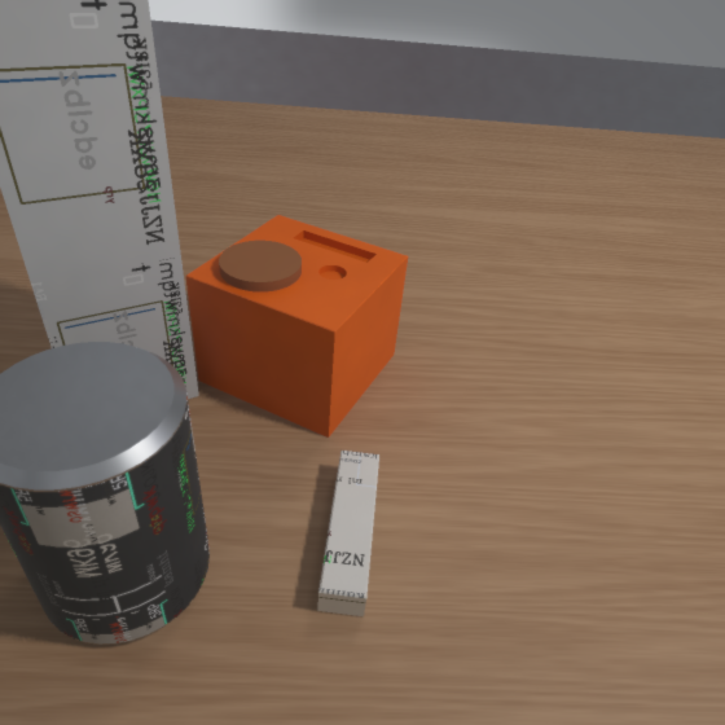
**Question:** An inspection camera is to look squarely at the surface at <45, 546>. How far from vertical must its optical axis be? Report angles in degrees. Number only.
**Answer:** 90

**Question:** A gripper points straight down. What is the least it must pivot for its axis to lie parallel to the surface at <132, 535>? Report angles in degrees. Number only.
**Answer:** 0

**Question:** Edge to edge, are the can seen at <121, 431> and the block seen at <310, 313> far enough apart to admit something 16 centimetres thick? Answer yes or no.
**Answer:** No.

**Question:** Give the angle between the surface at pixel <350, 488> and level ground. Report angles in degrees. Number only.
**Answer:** 0

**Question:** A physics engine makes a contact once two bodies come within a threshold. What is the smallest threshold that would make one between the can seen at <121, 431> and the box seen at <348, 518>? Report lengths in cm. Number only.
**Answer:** 5

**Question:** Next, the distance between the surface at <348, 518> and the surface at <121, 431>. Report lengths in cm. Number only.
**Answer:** 13

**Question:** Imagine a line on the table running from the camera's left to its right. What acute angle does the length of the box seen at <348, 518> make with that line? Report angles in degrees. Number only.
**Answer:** 85

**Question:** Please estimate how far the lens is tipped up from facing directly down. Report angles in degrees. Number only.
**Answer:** 51

